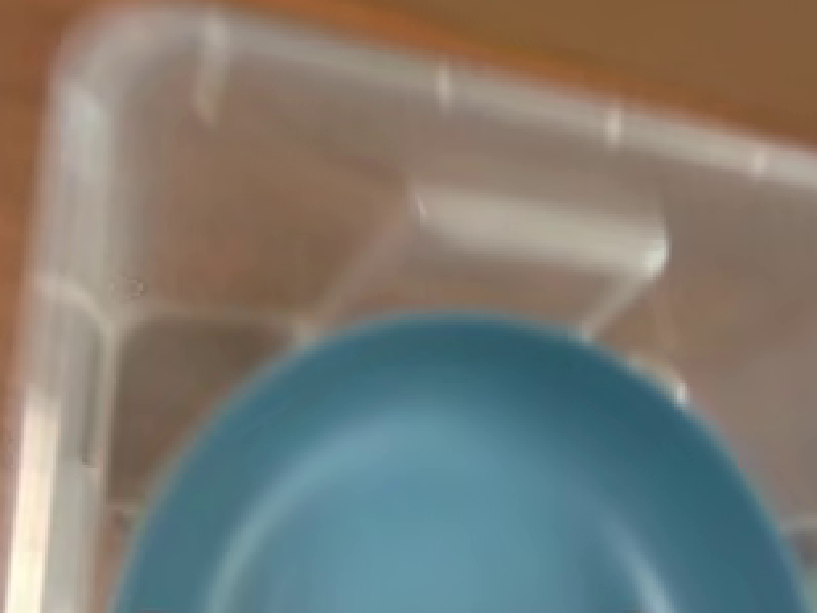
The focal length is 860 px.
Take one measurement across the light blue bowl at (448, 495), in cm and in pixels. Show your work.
Actual span: about 19.5 cm
Edge pixels: (125, 570), (797, 570)
Span in the image = 797 - 125 = 672 px
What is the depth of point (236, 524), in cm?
25.4
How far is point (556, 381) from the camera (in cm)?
27.2
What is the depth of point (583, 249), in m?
0.267
